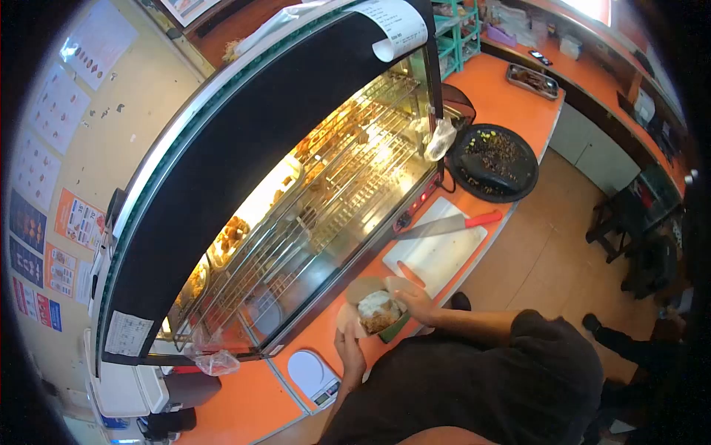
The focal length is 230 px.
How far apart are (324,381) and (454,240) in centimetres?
61.8

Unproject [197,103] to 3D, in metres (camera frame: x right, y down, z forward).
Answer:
(-0.166, -0.132, 0.173)

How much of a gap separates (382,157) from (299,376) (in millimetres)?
771

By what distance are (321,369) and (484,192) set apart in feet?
2.58

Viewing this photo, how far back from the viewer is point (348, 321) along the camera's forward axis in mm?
490

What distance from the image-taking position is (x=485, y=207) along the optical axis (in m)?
0.65

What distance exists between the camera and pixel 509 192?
61.4 centimetres

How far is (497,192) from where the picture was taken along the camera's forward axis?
2.078 feet

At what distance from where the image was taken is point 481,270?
1235 millimetres

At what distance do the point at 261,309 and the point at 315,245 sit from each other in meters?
0.28

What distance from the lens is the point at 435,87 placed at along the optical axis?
39.8 centimetres

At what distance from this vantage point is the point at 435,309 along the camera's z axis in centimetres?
42.1

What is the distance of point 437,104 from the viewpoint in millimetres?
428

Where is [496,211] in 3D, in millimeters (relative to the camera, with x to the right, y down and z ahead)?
(467, -54, 634)

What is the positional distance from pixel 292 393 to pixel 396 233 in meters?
0.69

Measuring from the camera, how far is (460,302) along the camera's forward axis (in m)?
1.26

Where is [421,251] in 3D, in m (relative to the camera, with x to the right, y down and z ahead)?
(0.216, 0.074, 0.691)
